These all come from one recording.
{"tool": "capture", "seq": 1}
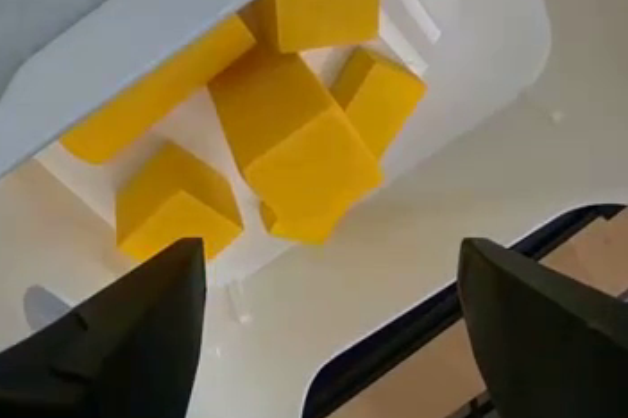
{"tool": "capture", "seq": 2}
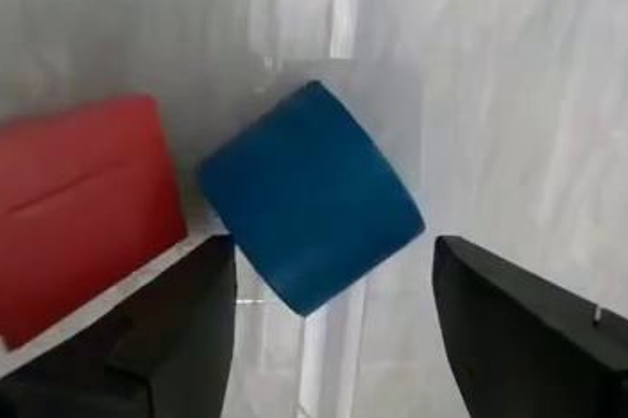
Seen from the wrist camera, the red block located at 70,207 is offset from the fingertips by 45 mm to the left.
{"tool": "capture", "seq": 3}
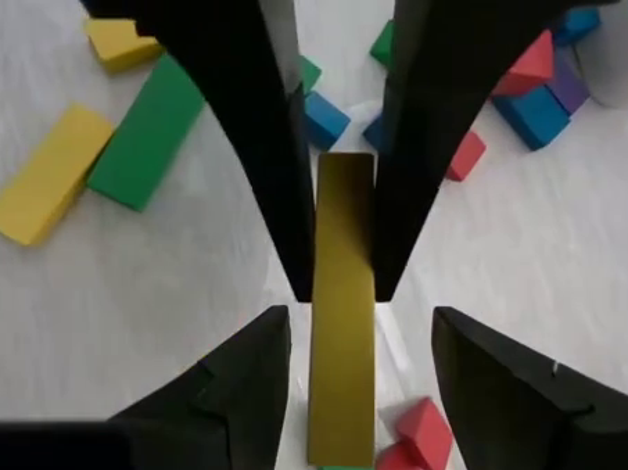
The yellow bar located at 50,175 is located 196 mm from the end effector's fingertips.
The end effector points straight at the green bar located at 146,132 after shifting 102 mm to the left and 30 mm up.
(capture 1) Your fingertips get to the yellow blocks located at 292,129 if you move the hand 6 mm to the left, 11 mm up and 51 mm forward.
